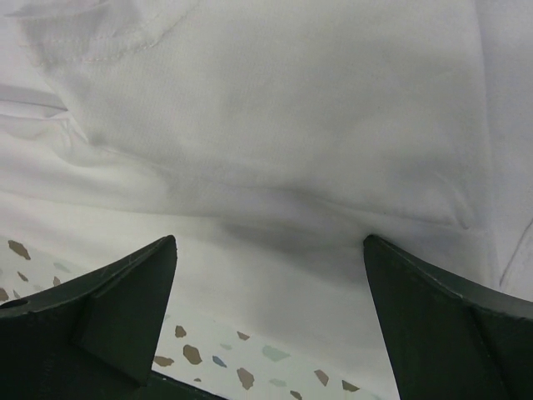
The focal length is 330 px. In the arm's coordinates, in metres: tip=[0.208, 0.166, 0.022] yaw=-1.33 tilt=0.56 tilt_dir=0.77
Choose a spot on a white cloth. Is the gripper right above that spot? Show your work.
White cloth: pixel (271, 132)
Going straight down, the gripper lands at: (279, 229)
Offset right in the image ≈ -0.004 m
Offset up in the image ≈ 0.048 m
Image right, in the arm's axes = (cos(yaw), sin(yaw)) = (cos(-1.33), sin(-1.33)) = (0.238, -0.971)
Image up, in the arm's axes = (-sin(yaw), cos(yaw)) = (0.971, 0.238)
Move = offset right × image right + offset up × image up = -0.004 × (0.238, -0.971) + 0.048 × (0.971, 0.238) = (0.046, 0.015) m
New position = tip + move = (0.208, 0.166) + (0.046, 0.015) = (0.254, 0.181) m
Length of the move = √(0.046² + 0.015²) = 0.048 m
Lined up (within 0.02 m)? 0.048 ≥ 0.02, so no
